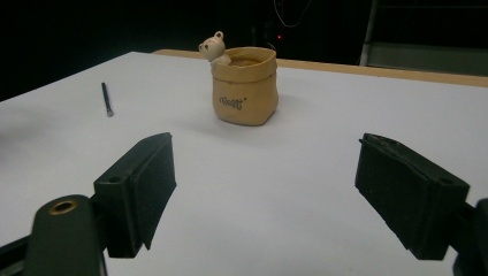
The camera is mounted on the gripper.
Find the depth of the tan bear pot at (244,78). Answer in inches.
approximately 10.7in
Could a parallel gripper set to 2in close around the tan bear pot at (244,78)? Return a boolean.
false
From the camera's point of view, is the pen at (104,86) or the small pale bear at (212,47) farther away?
the pen
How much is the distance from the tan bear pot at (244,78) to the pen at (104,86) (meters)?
approximately 0.324m
